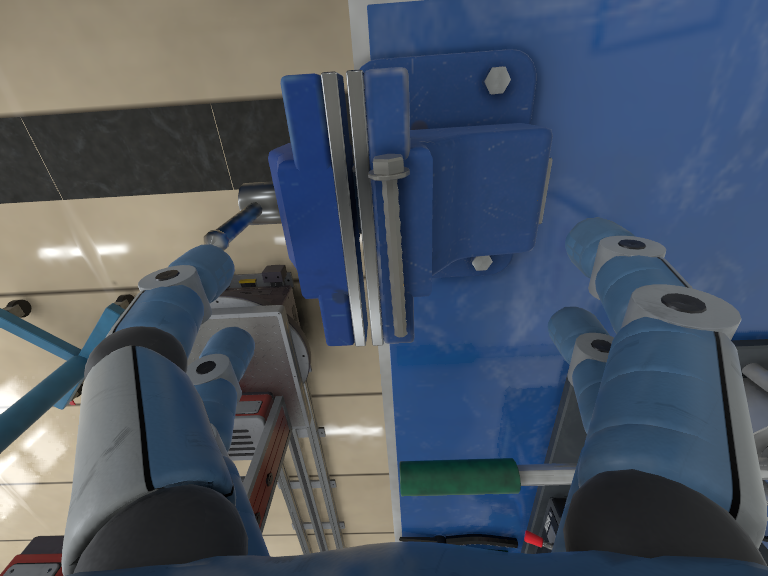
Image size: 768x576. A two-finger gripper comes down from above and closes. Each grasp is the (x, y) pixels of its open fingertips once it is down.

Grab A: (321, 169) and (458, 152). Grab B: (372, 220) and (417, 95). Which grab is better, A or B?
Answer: A

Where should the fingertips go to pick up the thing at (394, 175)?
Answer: [[387, 125], [391, 198]]

